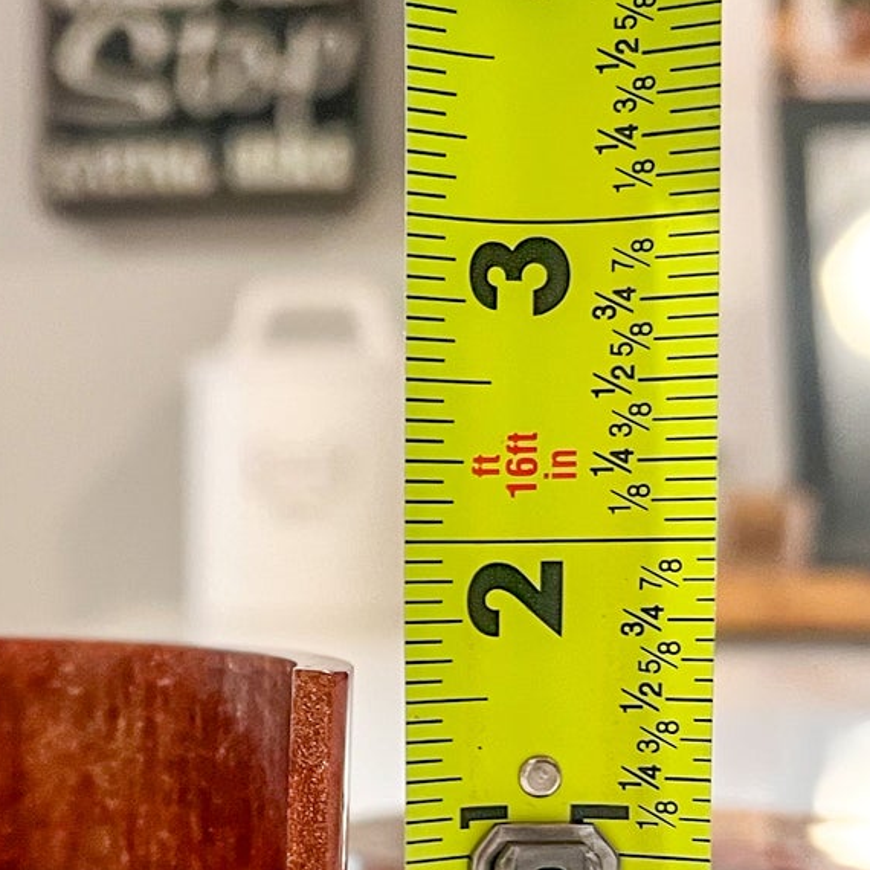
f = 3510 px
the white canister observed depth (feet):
5.9
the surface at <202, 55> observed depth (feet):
6.2
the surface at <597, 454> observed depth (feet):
3.3
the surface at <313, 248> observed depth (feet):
6.3
